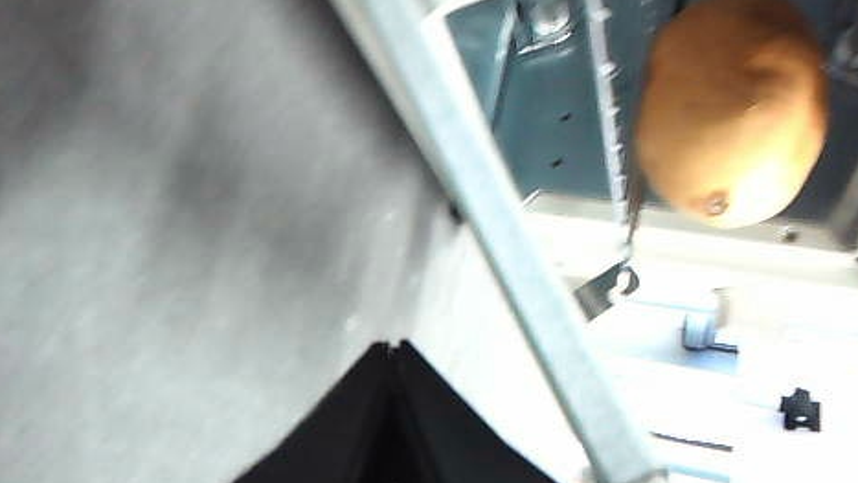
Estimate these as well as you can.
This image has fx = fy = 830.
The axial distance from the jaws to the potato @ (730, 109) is 14.6 centimetres.
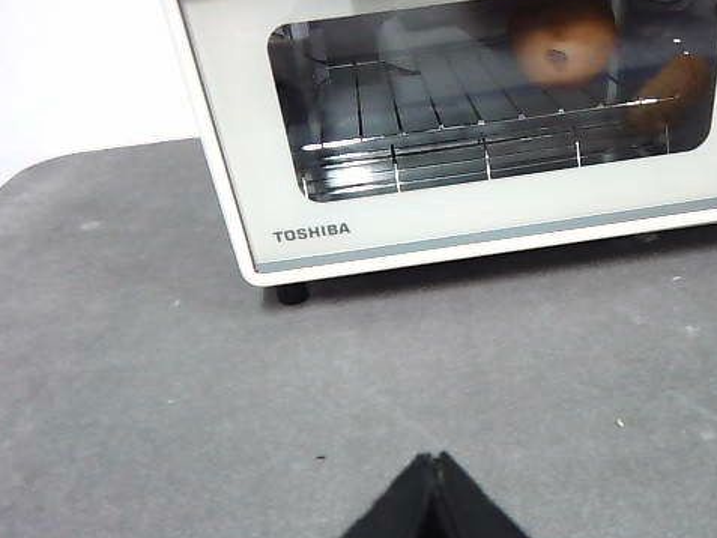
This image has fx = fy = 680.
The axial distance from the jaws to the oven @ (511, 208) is 28.0 centimetres.
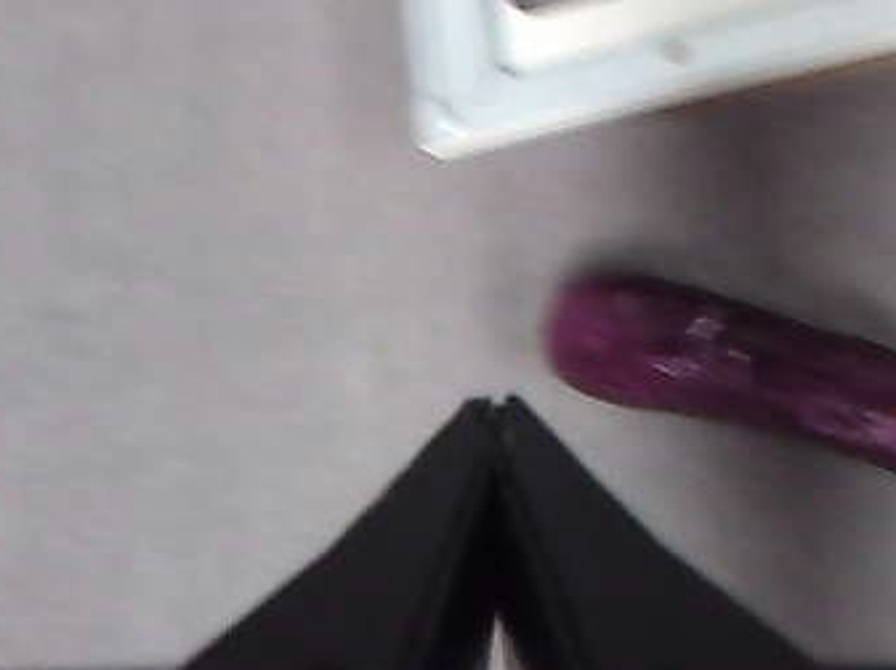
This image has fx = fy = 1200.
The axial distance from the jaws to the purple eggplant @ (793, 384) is 20.5 centimetres.
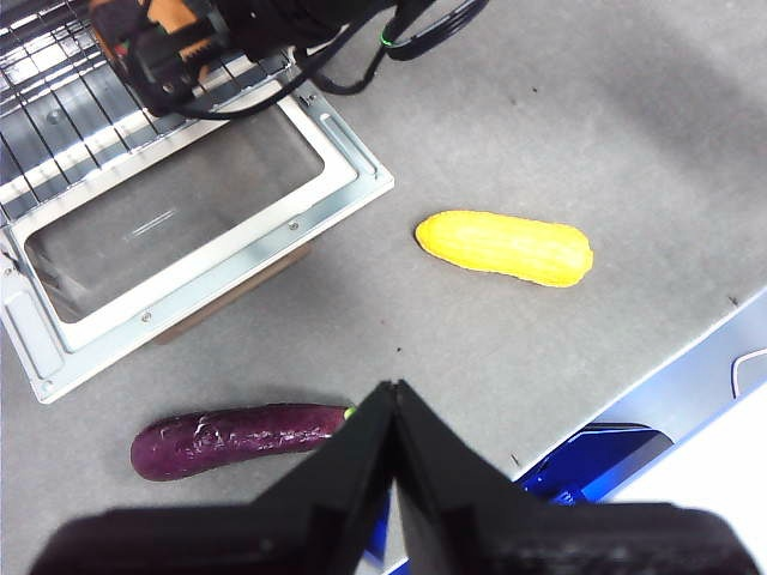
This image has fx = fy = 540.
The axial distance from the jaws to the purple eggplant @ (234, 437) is 20.1 centimetres.
